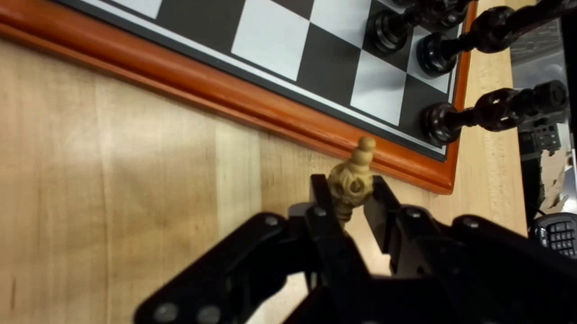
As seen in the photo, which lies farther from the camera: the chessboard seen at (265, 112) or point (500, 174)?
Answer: point (500, 174)
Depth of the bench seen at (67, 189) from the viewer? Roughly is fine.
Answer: 6 inches
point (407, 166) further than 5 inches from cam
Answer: yes
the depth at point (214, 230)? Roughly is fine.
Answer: 7 inches
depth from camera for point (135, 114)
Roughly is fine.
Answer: 7 inches
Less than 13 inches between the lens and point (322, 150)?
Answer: yes
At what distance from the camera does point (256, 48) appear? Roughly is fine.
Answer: 7 inches
